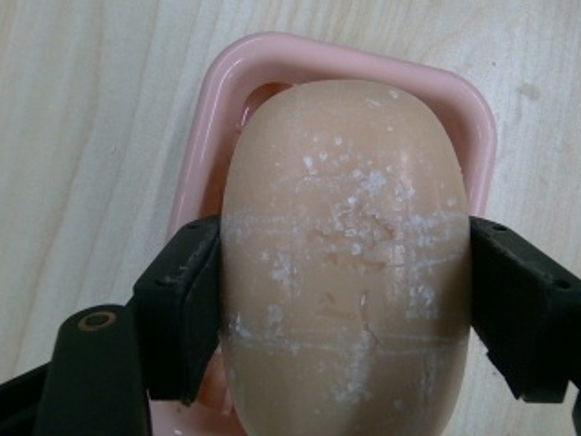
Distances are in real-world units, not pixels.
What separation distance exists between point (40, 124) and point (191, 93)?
0.054 meters

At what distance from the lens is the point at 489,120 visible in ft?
0.359

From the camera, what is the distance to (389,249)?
0.073m

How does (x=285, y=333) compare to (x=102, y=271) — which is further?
(x=102, y=271)

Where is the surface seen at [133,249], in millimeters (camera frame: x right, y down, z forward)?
(-55, 11, 141)

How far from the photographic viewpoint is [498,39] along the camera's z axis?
0.140m

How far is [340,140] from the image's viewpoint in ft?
0.249

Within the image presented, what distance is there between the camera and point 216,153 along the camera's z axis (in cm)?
11.5

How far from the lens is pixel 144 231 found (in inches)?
5.55

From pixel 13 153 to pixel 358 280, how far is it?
0.439 ft

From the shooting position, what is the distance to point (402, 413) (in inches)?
2.86

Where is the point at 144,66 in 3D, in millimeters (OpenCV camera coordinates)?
(-51, -53, 141)

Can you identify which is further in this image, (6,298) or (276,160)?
(6,298)

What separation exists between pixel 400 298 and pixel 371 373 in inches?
0.58

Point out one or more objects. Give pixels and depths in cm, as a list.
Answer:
- soap bar [347, 246]: 7.3 cm
- pink dish [476, 118]: 10.9 cm

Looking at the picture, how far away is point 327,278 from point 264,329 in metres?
0.016

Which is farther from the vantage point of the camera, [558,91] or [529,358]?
[558,91]

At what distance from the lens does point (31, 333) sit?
0.464 ft
